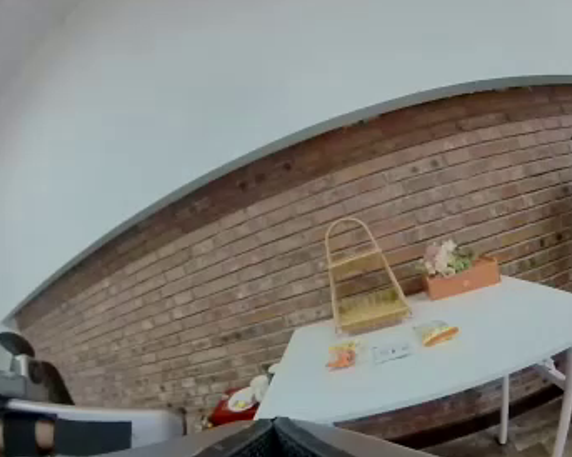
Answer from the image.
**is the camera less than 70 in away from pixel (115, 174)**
yes

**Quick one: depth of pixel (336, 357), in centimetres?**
52.1 cm

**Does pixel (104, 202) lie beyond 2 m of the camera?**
no

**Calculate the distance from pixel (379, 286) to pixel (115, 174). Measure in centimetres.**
120.1 cm

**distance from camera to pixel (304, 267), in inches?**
38.4 in

